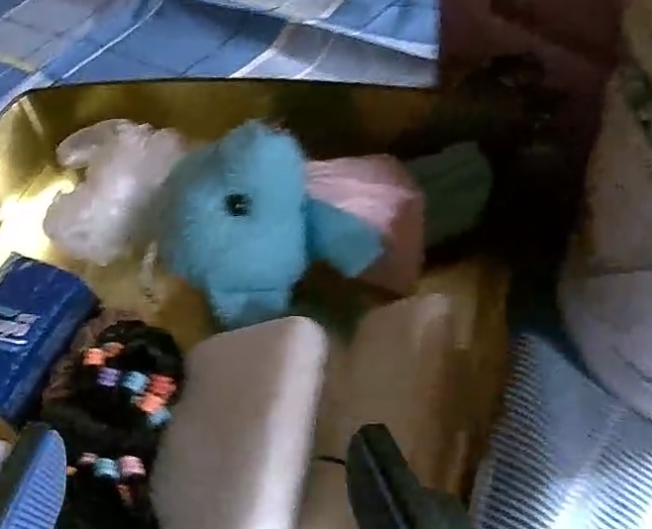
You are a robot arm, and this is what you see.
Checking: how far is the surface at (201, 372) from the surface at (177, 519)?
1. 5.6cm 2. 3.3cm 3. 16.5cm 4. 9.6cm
1
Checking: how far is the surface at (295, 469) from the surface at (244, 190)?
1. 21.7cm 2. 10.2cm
2
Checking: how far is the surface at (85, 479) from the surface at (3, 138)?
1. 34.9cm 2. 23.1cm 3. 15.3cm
2
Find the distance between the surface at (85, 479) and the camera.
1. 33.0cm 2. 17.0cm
2
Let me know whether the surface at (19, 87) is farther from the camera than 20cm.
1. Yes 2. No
1
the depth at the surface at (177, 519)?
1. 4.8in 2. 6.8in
2
